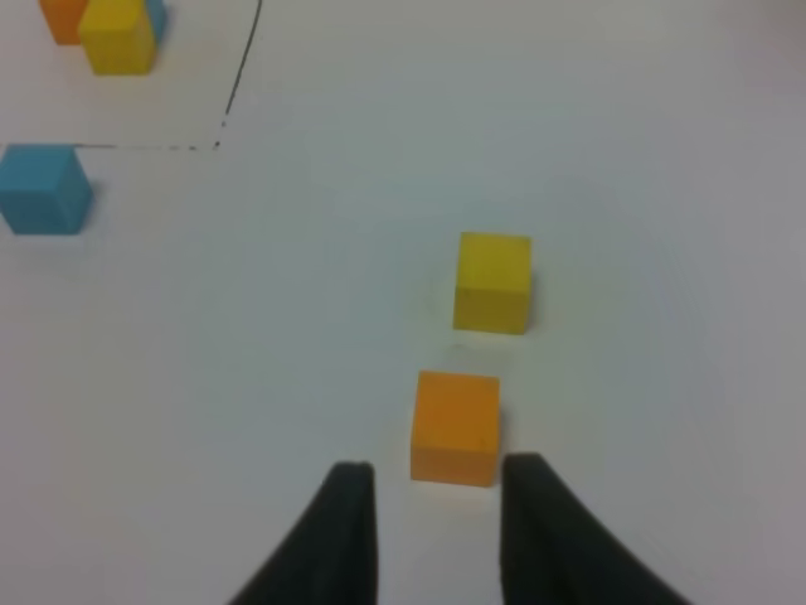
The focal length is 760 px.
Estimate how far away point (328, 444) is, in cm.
39.7
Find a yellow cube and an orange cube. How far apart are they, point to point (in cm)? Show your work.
Yellow cube: pixel (494, 282), depth ≈ 41.4 cm
Orange cube: pixel (455, 426), depth ≈ 36.4 cm
Gap across the image ≈ 7.4 cm
Depth gap = 41.4 − 36.4 = 5.0 cm
Total distance = √(gap across the image² + depth gap²) = √(7.4² + 5.0²) = 8.9 cm
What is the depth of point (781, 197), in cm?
50.8
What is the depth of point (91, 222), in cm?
49.7
